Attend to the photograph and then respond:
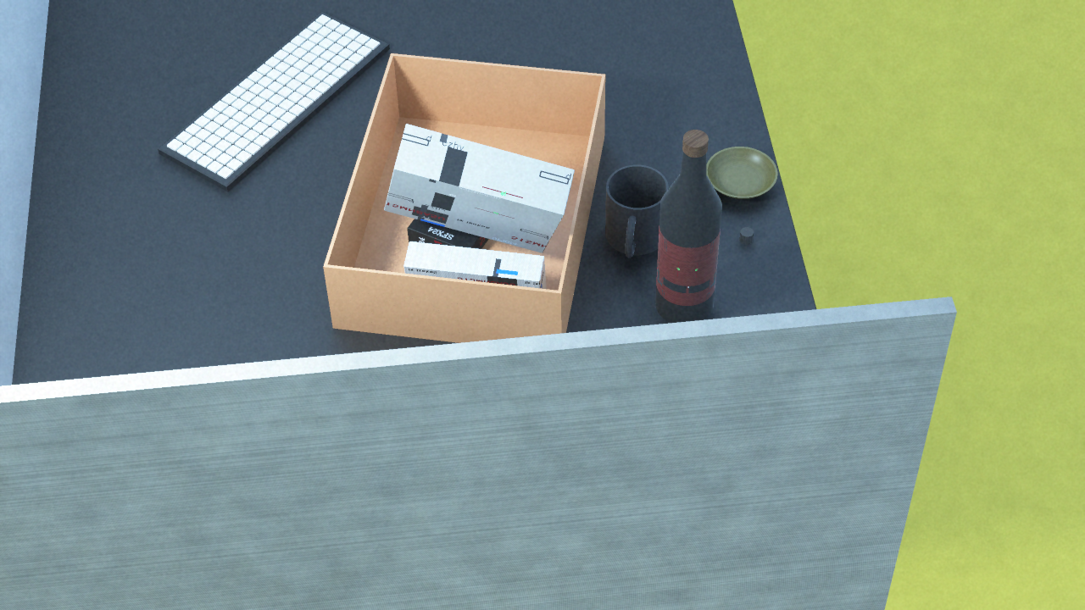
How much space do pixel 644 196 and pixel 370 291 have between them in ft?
1.35

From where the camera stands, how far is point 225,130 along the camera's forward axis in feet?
8.56

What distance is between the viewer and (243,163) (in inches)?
101.22

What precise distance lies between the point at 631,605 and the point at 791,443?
0.34m

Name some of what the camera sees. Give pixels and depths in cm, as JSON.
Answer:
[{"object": "box", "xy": [478, 189], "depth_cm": 223.8}, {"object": "bowl", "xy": [742, 172], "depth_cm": 256.0}]

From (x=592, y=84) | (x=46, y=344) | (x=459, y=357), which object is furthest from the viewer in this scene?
(x=592, y=84)

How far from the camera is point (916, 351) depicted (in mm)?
1841

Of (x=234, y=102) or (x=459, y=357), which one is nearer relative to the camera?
(x=459, y=357)

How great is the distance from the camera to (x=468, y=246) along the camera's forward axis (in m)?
2.44

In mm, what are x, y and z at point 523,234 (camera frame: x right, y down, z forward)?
(-24, -90, 2351)

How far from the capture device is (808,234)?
11.569 ft

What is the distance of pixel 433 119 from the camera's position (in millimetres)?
2635

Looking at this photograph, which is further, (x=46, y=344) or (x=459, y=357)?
(x=46, y=344)

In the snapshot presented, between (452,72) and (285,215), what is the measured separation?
0.999 feet

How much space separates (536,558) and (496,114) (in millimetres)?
785

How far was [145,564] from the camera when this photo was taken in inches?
77.86

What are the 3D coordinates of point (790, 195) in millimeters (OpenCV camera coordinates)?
(483, -214, 3593)

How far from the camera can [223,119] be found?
2.62 metres
